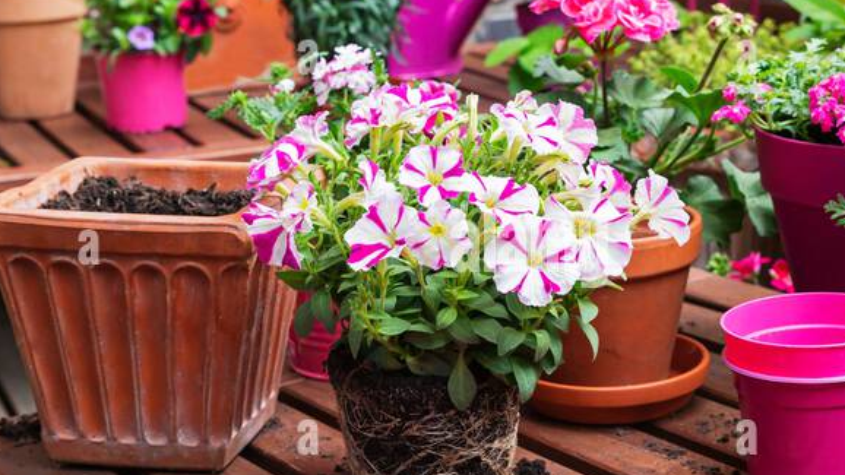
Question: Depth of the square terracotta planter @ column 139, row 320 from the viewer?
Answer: 170.9 centimetres.

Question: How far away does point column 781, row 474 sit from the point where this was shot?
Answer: 165.8 centimetres.

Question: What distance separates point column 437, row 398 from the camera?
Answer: 161.3 centimetres.

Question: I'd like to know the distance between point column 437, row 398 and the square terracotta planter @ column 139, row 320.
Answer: 20.9 centimetres.

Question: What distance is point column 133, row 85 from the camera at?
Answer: 273.6 centimetres.

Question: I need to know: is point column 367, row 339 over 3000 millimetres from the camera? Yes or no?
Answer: No.

